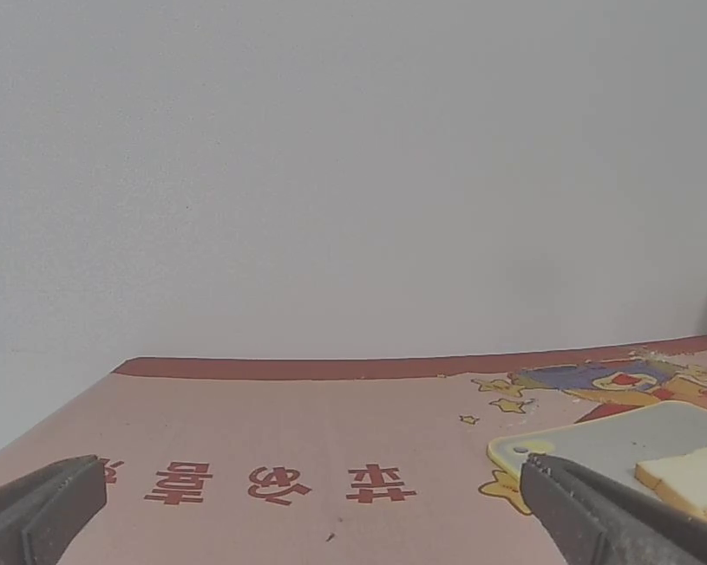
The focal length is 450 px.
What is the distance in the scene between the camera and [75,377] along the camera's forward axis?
2.018 feet

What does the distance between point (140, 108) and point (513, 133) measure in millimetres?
574

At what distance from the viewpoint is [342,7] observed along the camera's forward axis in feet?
2.063

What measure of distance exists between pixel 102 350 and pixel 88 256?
14.4 cm

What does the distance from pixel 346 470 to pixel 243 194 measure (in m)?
0.426

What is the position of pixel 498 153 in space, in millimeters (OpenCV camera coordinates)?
(226, -194, 673)

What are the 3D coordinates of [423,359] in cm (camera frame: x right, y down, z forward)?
(10.5, 11.4, 67.4)

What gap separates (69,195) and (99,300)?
0.168 meters

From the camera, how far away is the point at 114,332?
2.031 ft

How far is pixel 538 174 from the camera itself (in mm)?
682

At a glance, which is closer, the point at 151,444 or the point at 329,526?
the point at 329,526

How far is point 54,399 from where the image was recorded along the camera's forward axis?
613 millimetres

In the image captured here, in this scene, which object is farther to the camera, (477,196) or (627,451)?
(477,196)

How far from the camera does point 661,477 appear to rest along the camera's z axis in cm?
27.8

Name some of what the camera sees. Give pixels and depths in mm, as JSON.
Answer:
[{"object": "board", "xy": [576, 440], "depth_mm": 377}]

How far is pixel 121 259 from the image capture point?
61.4 centimetres

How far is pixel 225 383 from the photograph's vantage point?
0.537 m
